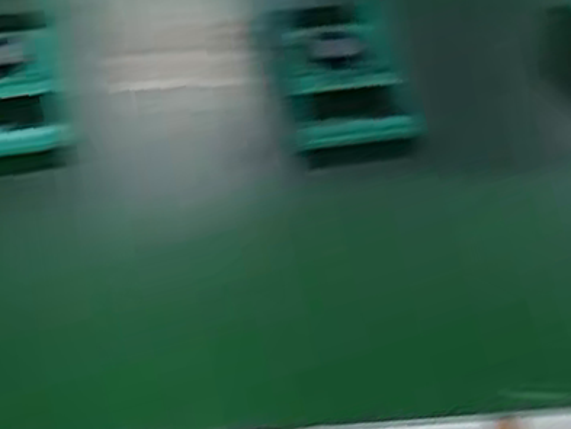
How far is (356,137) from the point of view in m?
0.658

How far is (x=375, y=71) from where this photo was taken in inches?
26.25

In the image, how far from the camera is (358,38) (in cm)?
67.1

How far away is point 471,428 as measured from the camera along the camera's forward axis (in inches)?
16.97

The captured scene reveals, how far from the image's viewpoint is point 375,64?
0.667 meters

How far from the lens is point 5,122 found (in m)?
0.638

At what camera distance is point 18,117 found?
0.643 metres
